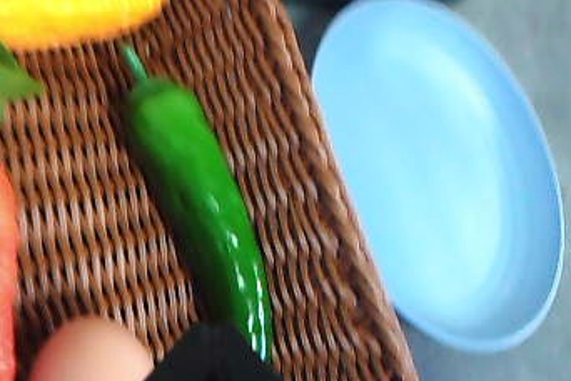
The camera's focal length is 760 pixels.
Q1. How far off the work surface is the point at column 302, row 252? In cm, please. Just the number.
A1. 4.4

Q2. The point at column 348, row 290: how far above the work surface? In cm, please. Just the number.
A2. 5.5

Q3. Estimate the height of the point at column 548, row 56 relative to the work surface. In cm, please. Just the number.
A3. 0.0

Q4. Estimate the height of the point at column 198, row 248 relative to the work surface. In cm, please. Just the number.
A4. 2.9

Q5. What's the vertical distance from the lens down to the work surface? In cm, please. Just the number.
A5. 27.2

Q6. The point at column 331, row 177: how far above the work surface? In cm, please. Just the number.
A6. 6.3

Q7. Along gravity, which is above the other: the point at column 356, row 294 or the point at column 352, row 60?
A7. point at column 356, row 294

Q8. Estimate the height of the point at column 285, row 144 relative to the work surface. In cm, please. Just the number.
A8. 5.2

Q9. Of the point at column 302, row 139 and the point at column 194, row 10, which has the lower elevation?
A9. point at column 194, row 10

